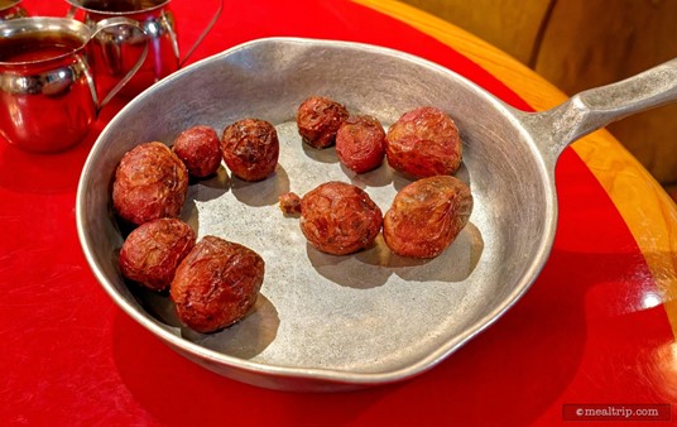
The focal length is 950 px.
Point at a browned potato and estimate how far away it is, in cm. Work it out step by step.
Location: (216, 284)
Endpoints: (183, 324), (248, 248)
Size in the image = sqrt((248 - 183)^2 + (324 - 248)^2) = 100 px
Physical size: about 4.9 cm
Distance = focal length * physical size / size in the image = 950 * 4.9 / 100 = 46.5 cm
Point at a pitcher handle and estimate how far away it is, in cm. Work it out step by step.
Location: (137, 65)
Endpoints: (107, 102), (123, 17)
Size in the image = sqrt((123 - 107)^2 + (102 - 17)^2) = 86 px
Physical size: about 5.2 cm
Distance = focal length * physical size / size in the image = 950 * 5.2 / 86 = 57.4 cm
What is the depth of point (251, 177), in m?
0.556
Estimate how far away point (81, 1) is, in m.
0.617
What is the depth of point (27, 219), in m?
0.545
